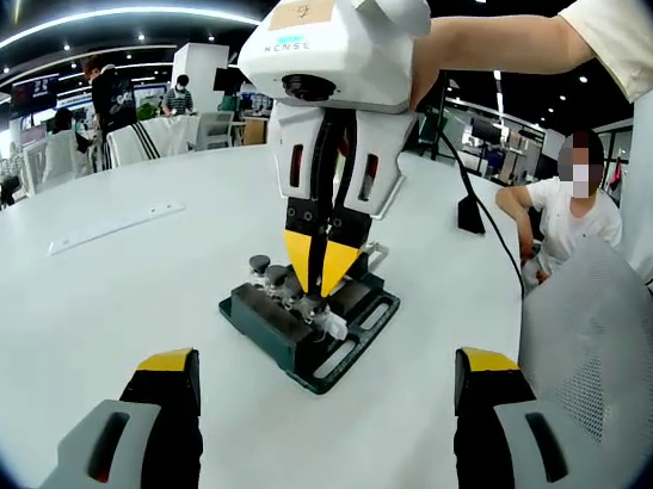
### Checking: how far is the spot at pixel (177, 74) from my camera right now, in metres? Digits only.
3.419

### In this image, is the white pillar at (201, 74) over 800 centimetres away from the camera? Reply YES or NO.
NO

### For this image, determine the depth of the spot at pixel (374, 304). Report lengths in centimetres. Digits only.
27.2

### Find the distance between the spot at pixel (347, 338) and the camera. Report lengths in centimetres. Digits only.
23.3

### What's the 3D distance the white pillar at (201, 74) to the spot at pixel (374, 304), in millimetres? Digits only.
5222

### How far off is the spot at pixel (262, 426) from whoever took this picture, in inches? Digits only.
5.7

